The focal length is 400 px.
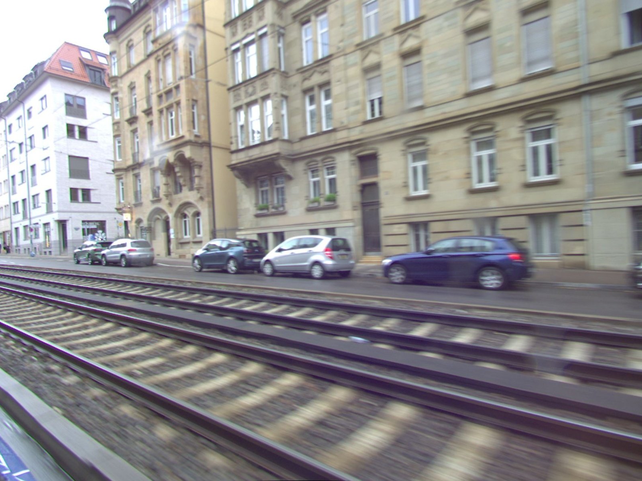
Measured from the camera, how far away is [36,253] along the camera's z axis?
157ft

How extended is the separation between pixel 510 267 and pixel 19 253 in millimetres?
62362

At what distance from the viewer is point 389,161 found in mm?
17537

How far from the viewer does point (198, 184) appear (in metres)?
25.9

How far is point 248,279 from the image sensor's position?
1523cm

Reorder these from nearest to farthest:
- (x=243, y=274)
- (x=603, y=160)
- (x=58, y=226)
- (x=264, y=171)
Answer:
1. (x=603, y=160)
2. (x=243, y=274)
3. (x=264, y=171)
4. (x=58, y=226)

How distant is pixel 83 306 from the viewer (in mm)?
9302

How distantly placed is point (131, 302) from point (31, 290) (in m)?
5.18

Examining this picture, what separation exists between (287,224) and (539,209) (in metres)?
11.9

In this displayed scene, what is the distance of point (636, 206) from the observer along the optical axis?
1257 centimetres

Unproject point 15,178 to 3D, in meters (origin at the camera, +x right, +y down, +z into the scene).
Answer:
(-41.58, -8.14, 52.95)

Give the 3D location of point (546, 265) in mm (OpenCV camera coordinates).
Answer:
(7631, 836, 13881)

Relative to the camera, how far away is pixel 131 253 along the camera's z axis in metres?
23.4

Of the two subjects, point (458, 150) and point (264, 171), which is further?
point (264, 171)

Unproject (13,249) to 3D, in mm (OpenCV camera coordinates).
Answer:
(-42897, 1160, 54124)

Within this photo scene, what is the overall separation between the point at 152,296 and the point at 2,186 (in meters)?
63.1

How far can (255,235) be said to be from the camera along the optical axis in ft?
75.2

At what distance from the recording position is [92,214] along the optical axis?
4557 centimetres

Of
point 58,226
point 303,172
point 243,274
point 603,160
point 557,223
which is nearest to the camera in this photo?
point 603,160

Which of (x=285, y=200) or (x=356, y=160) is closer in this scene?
(x=356, y=160)

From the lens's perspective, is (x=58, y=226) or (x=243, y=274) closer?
(x=243, y=274)

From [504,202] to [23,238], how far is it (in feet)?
191

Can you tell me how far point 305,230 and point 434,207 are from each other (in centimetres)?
683
